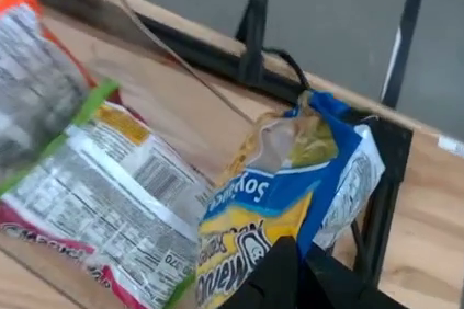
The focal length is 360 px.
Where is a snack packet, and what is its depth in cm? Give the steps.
Pixel: (93, 205)
Opposite edges: (47, 148), (178, 282)
Size in pixels = sqrt((178 - 47)^2 + (282 - 148)^2) = 187 px
True size: about 11.9 cm
Distance from the camera = focal length * true size / size in pixels = 360 * 11.9 / 187 = 22.9 cm
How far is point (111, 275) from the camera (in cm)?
22.9
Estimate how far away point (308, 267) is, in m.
0.082
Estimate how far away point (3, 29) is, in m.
0.189
